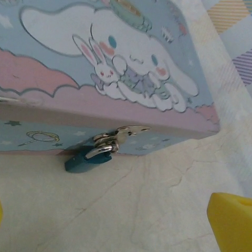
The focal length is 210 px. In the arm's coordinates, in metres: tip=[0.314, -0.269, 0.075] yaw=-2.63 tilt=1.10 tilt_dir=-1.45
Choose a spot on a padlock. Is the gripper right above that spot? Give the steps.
Padlock: at (87, 160)
Spot straight below the gripper: (51, 216)
Gap right in the image ≈ 0.009 m
Gap up in the image ≈ 0.032 m
Image right, in the arm's axes = (cos(yaw), sin(yaw)) = (cos(-2.63), sin(-2.63)) = (-0.872, -0.490)
Image up, in the arm's axes = (-sin(yaw), cos(yaw)) = (0.490, -0.872)
Move = gap right × image right + gap up × image up = 0.009 × (-0.872, -0.490) + 0.032 × (0.490, -0.872) = (0.008, -0.032) m
Target = tip + move = (0.314, -0.269) + (0.008, -0.032) = (0.322, -0.301) m
Distance to move = √(0.008² + (-0.032)²) = 0.033 m
Lined up (within 0.02 m)? 0.033 ≥ 0.02, so no
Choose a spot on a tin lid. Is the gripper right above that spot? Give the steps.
Tin lid: at (69, 47)
Spot straight below the gripper: (51, 216)
Gap right in the image ≈ -0.034 m (measured parallel to the ground, though from here the point appears right of the landing spot)
Gap up in the image ≈ 0.057 m
Image right, in the arm's axes = (cos(yaw), sin(yaw)) = (cos(-2.63), sin(-2.63)) = (-0.872, -0.490)
Image up, in the arm's axes = (-sin(yaw), cos(yaw)) = (0.490, -0.872)
Move = gap right × image right + gap up × image up = -0.034 × (-0.872, -0.490) + 0.057 × (0.490, -0.872) = (0.058, -0.033) m
Target = tip + move = (0.314, -0.269) + (0.058, -0.033) = (0.372, -0.302) m
Distance to move = √(0.058² + (-0.033)²) = 0.067 m
Lined up (within 0.02 m)? 0.067 ≥ 0.02, so no
